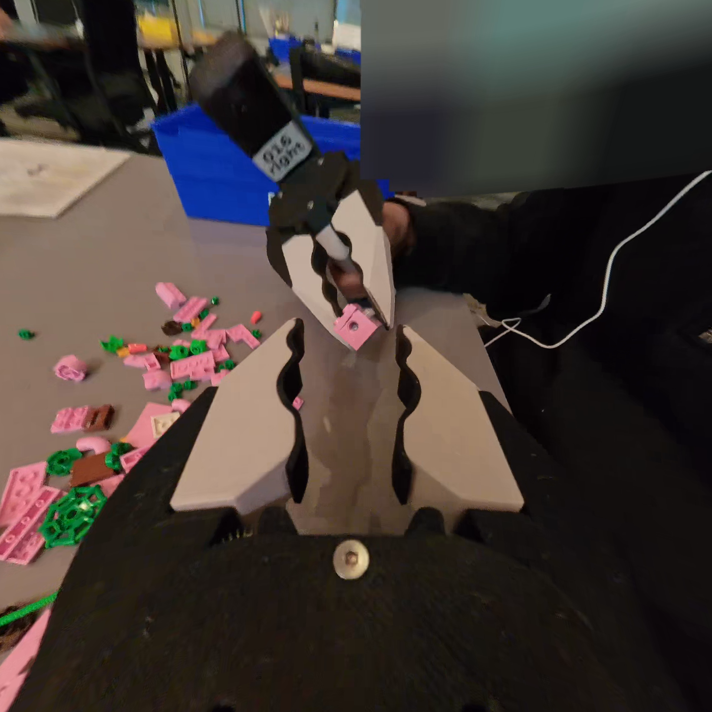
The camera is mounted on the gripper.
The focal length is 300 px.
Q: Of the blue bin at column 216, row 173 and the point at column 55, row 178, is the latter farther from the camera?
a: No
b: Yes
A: b
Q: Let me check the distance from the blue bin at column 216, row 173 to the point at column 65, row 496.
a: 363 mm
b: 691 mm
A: a
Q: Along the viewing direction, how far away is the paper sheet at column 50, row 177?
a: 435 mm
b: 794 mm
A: a
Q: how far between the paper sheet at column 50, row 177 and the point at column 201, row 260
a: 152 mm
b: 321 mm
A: b
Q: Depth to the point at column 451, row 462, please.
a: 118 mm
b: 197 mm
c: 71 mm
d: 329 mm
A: c
